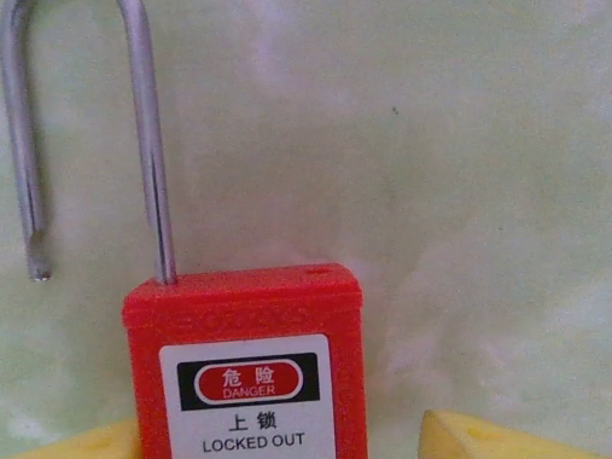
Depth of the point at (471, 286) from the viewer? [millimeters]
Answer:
98 millimeters
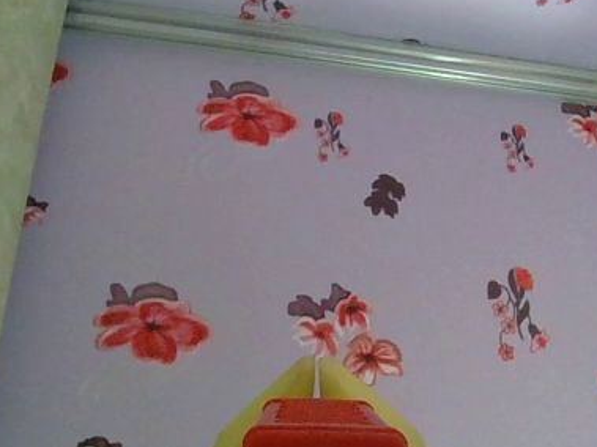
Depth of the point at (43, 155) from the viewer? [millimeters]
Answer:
706 millimeters
